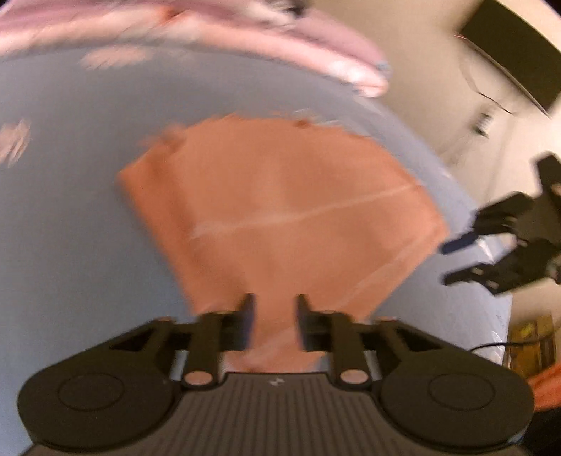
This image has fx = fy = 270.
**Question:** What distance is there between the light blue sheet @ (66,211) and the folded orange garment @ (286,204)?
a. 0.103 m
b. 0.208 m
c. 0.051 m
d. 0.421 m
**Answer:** b

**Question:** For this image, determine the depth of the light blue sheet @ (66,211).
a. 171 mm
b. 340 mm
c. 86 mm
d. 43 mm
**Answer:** a

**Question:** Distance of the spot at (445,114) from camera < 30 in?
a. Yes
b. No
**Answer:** b

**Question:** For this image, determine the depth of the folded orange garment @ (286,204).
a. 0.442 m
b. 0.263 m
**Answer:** b

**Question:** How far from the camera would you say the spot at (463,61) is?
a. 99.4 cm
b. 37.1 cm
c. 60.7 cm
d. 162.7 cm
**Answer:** a

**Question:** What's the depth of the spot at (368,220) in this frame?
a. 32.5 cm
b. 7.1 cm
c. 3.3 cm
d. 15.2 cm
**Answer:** a

